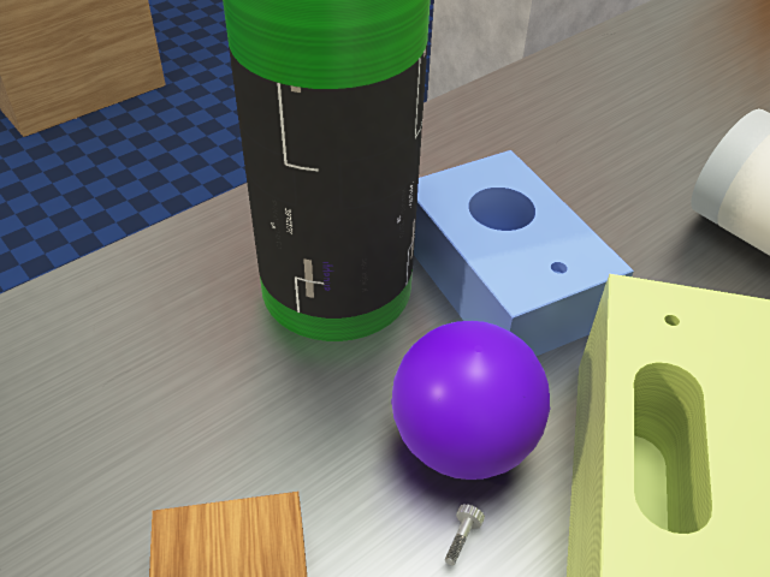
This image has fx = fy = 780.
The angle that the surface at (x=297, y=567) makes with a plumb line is 88°.
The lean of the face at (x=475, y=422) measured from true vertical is 40°.
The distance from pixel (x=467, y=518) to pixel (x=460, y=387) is 52 millimetres.
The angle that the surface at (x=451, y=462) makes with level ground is 89°.
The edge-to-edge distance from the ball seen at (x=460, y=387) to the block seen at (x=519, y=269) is 12 millimetres.
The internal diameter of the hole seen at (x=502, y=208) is 30 millimetres.
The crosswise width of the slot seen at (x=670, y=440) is 22 millimetres.
